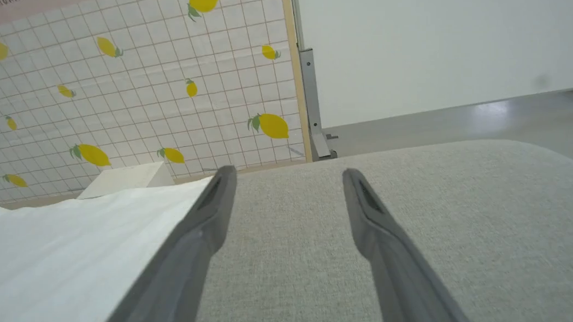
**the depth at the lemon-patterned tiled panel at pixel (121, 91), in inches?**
28.6

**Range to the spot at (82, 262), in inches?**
8.9

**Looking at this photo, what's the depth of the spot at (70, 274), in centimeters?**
21.5

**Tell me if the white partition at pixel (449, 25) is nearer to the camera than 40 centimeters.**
No.

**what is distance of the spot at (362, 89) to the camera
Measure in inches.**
36.8

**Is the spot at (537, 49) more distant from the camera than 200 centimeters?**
No.

